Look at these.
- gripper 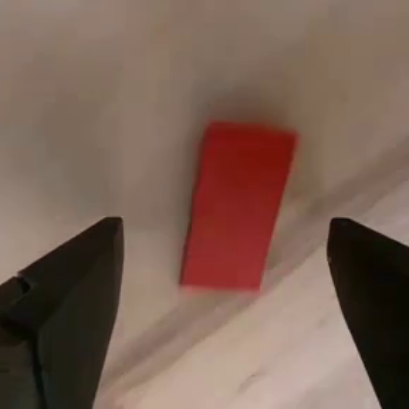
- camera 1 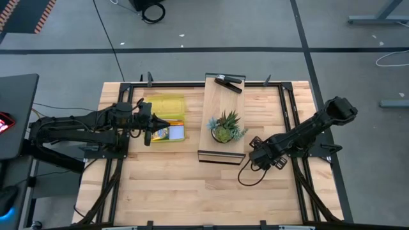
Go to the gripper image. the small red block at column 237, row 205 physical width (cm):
2.1
